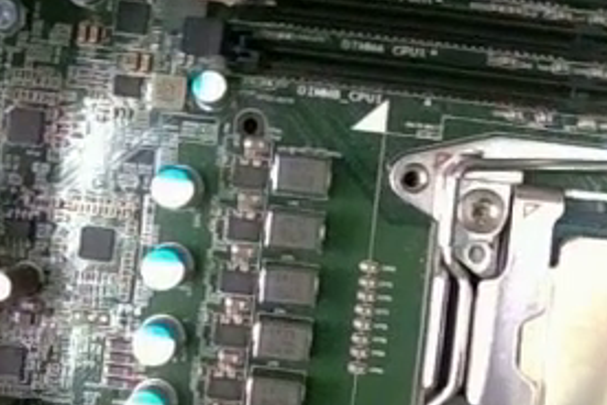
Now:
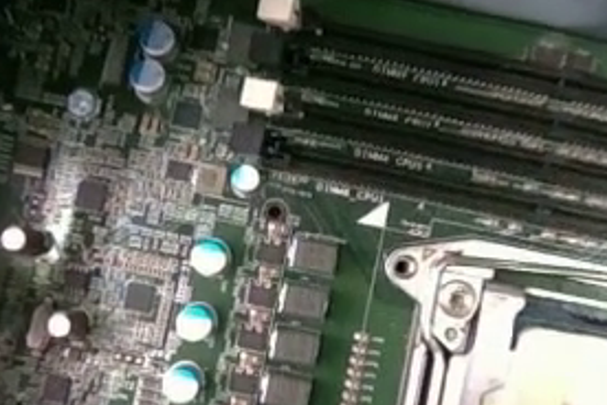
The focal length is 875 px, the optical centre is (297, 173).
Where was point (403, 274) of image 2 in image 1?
[413, 187]
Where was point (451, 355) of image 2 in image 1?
[479, 279]
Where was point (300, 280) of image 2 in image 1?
[288, 206]
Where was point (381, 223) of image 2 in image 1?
[381, 127]
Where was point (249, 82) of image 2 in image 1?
out of view
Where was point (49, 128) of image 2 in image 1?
out of view
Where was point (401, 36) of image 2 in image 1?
out of view
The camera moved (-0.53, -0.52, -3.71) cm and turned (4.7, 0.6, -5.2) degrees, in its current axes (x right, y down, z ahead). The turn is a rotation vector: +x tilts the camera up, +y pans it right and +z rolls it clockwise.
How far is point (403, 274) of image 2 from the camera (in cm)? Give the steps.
In image 1: (413, 187)
Lens distortion: small
With the camera's turn undone = (413, 187) rotated by (-4.7, -0.6, 5.2) degrees = (399, 269)
Shift in y = 269 − 274 = -5 px, too small to triangulate
Depth by eye ≈ 20.4 cm
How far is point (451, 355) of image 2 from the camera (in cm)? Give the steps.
In image 1: (479, 279)
Lens distortion: small
With the camera's turn undone = (479, 279) rotated by (-4.7, -0.6, 5.2) degrees = (458, 368)
Shift in y = 368 − 355 = 13 px
Pixels from centre = 368 − 173 = 195 px
Depth = (focal length × move down − pixels from centre × move ahead) ÷ shift = (875 × (-0.52) − 195 × (-3.71)) ÷ 13 = (-455 − (-723.45)) ÷ 13 = 268.45 ÷ 13 = 20.6 cm
